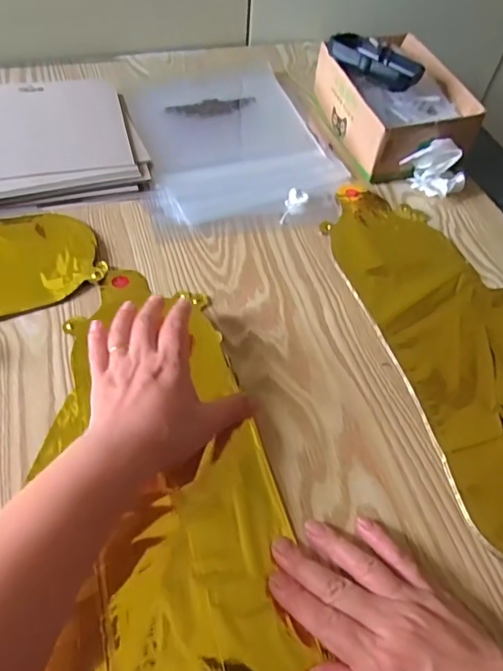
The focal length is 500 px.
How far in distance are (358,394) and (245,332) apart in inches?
4.31

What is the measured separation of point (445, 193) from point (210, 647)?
482 mm

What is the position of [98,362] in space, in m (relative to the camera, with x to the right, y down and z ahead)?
(-0.116, 0.020, 0.382)

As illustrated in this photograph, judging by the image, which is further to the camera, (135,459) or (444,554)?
(444,554)

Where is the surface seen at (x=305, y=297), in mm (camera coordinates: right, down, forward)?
(51, -36, 471)

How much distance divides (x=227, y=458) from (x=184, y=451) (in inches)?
1.94

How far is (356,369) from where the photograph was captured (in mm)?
428

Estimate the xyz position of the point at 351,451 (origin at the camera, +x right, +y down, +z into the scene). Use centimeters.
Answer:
(7.6, 8.8, 38.4)

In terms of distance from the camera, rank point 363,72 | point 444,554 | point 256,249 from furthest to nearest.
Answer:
point 363,72 > point 256,249 > point 444,554

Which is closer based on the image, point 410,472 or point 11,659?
point 11,659

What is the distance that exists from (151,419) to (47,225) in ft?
0.928

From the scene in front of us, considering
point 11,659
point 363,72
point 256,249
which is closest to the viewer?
point 11,659

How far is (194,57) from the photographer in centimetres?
72.6

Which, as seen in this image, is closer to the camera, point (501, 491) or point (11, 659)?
point (11, 659)

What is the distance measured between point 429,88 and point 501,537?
505 millimetres

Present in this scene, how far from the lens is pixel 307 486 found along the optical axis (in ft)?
1.198

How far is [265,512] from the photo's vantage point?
1.154 ft

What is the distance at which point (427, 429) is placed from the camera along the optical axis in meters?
0.397

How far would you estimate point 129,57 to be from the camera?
71.1cm

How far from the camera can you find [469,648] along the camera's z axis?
27.5 cm

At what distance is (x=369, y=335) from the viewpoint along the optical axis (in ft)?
1.471

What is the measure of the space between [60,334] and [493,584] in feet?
1.237

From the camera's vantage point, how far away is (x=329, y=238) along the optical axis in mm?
516
